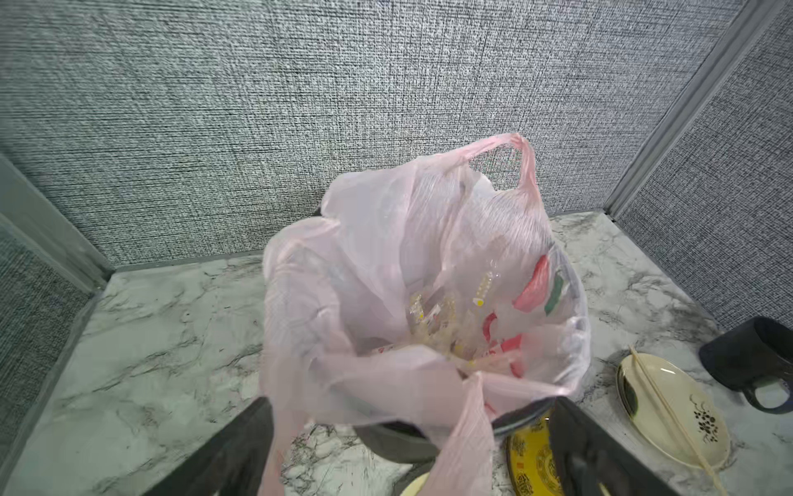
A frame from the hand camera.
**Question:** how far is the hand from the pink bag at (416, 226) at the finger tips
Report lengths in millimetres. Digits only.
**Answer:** 228

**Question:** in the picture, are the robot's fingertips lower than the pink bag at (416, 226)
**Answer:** yes

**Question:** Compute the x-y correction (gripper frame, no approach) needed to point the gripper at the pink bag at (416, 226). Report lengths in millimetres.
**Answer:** 13 right / 27 down

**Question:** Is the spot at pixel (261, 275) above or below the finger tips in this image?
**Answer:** above

